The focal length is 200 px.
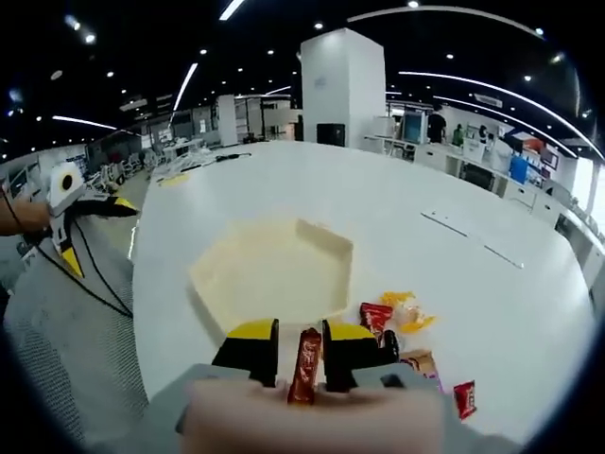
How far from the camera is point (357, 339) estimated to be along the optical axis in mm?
81

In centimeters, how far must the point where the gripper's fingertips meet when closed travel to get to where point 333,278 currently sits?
12.2

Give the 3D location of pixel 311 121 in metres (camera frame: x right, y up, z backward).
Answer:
(0.185, 1.853, -3.014)

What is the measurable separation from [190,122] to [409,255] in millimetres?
7176

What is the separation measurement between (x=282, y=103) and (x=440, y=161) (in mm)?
5444

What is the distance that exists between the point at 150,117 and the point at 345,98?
614.9 cm

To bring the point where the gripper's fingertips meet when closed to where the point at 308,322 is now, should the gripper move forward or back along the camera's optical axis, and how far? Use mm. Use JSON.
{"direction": "forward", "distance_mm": 62}

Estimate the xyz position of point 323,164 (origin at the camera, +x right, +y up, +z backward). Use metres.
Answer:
(0.098, 0.284, -0.809)

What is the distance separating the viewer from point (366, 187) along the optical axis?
0.55 meters

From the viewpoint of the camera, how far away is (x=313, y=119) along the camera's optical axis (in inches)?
116.59

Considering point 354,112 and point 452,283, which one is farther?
point 354,112

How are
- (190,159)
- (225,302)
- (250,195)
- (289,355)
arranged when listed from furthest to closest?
(190,159)
(250,195)
(225,302)
(289,355)

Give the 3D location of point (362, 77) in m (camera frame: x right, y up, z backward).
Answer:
(0.936, 2.325, -2.242)

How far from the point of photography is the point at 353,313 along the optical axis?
20.6 cm

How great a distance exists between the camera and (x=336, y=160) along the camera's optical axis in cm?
88.2

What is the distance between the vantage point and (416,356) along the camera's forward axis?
139mm

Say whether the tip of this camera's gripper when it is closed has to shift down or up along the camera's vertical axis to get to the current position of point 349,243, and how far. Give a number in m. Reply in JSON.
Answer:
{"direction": "up", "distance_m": 0.038}

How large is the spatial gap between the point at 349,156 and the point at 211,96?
6.64 metres

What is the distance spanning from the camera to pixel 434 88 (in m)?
3.87

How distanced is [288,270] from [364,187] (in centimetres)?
39.1

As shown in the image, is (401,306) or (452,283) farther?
(452,283)

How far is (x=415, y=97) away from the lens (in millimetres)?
4638

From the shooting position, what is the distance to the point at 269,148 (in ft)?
4.16

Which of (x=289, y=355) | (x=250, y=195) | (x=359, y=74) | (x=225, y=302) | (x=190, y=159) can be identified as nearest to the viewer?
(x=289, y=355)

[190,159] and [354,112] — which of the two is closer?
[190,159]

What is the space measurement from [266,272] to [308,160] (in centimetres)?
74.0

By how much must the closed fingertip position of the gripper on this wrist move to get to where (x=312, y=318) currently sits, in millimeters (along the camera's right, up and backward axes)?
(1, -36, -68)
